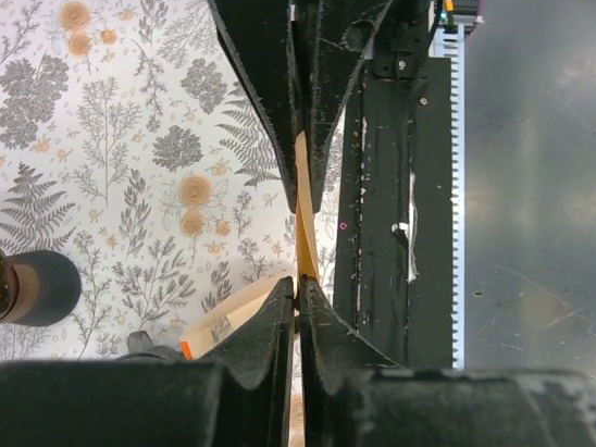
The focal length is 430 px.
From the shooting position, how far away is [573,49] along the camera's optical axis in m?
0.550

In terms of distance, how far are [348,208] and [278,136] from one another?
399 mm

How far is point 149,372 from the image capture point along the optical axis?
3.3 centimetres

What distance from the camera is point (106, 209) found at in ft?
1.727

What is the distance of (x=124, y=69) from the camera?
0.552 m

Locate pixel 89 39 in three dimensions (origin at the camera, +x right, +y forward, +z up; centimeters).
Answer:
(-27.2, 55.8, 24.0)

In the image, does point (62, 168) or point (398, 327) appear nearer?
point (398, 327)

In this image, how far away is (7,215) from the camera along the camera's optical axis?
1.725 feet

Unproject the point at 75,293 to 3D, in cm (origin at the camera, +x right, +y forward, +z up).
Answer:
(-26.4, 50.3, -8.3)

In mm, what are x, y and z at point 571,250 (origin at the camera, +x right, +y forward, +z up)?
(334, 514, -33)

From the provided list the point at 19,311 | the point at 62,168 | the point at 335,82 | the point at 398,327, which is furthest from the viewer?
the point at 62,168

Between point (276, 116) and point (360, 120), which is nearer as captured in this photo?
point (276, 116)

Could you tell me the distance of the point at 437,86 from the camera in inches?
21.32

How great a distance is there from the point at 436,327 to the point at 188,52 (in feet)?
1.523

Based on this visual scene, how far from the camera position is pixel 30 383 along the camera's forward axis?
0.107 feet

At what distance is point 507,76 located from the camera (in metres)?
0.545

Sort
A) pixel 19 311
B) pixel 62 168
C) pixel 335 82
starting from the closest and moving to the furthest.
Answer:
1. pixel 335 82
2. pixel 19 311
3. pixel 62 168

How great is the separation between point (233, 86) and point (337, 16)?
0.466 m

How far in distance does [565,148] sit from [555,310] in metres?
0.203

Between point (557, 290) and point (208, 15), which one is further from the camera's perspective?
point (208, 15)

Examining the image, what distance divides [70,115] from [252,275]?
31.1 centimetres

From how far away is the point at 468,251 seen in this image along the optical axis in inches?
20.23

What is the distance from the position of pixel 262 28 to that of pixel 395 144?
448 millimetres
